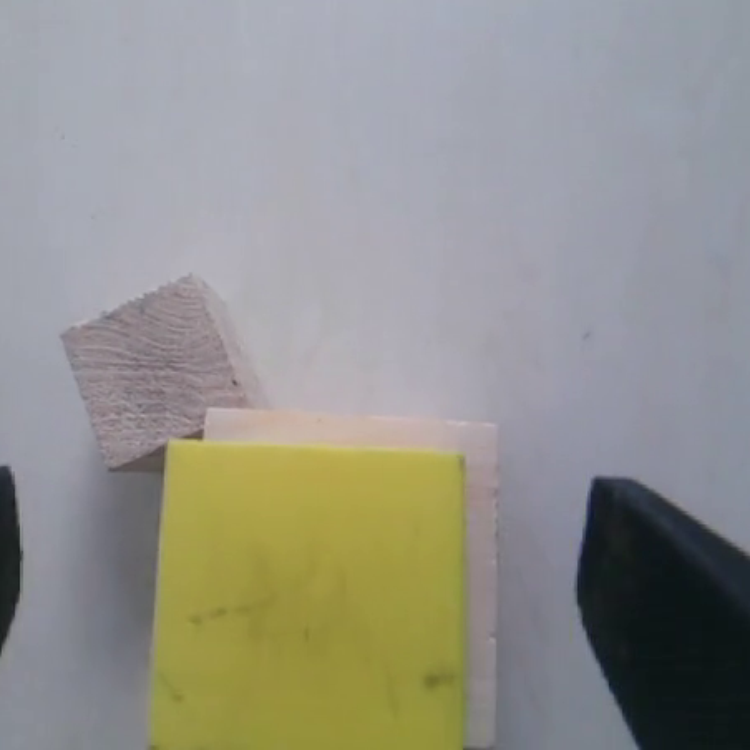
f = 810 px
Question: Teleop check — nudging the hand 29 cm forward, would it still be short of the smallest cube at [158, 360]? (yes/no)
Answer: no

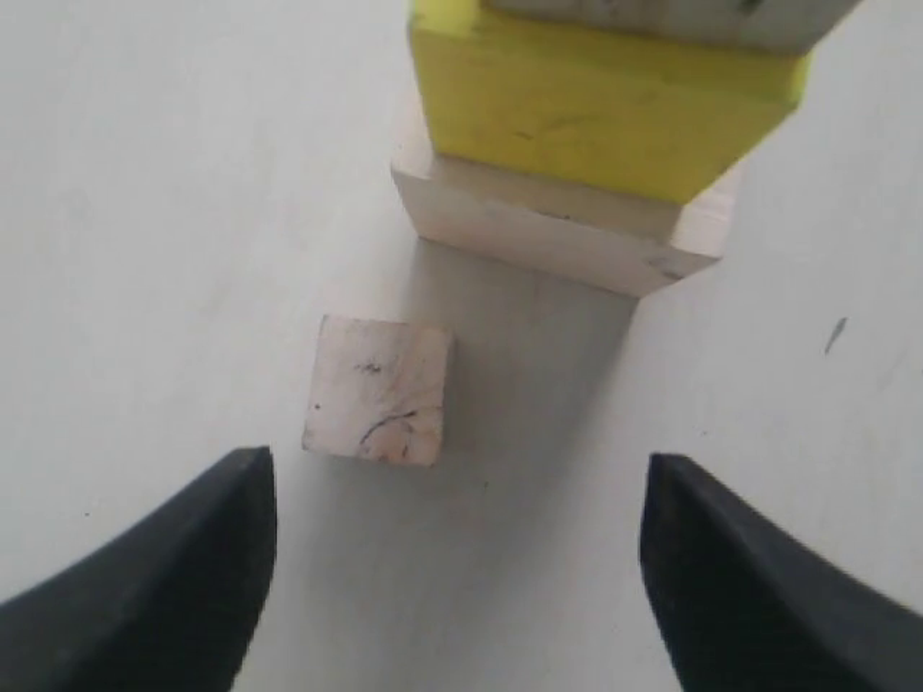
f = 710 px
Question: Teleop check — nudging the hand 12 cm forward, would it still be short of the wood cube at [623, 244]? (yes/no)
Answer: no

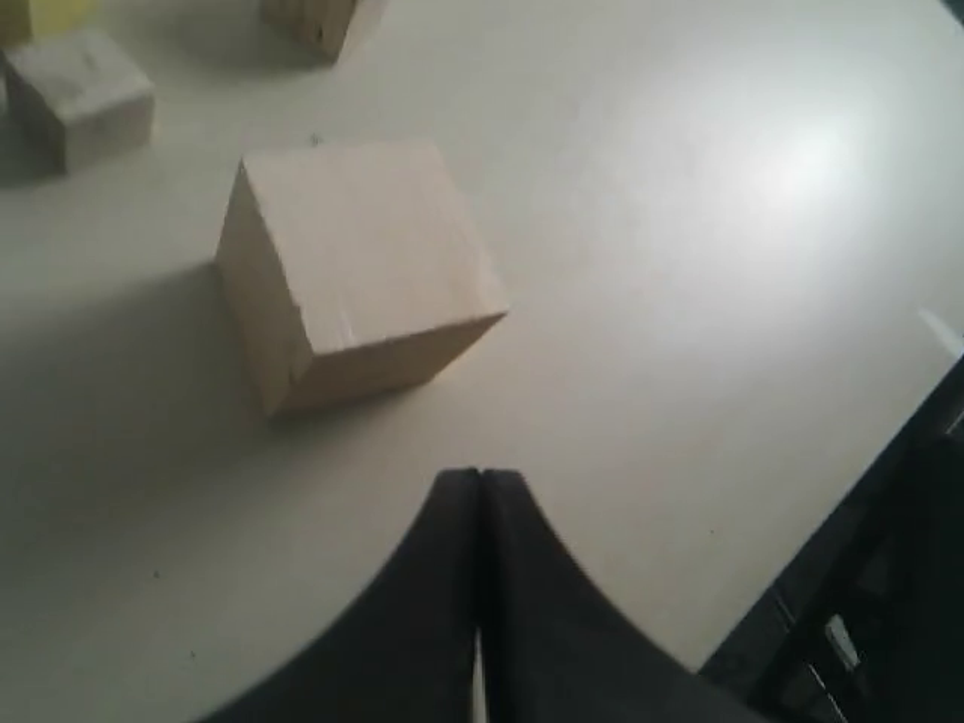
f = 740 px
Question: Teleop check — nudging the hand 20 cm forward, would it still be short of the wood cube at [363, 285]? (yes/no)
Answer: no

